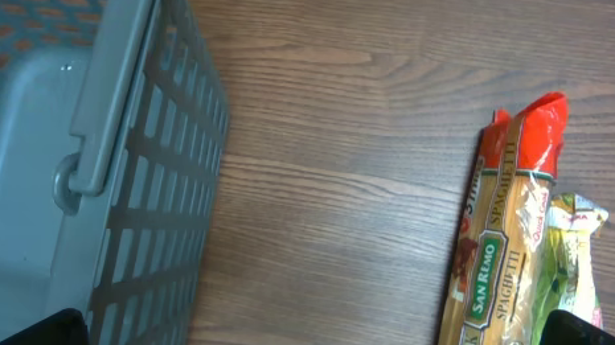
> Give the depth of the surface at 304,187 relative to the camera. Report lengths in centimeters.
Roughly 41.7 cm
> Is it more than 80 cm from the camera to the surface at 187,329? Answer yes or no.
No
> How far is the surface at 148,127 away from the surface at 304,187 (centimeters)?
Roughly 21.5 cm
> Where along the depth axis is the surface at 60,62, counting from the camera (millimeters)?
Roughly 451 mm
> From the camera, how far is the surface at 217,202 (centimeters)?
Roughly 42.2 cm
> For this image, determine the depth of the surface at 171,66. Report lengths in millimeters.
Roughly 231 mm
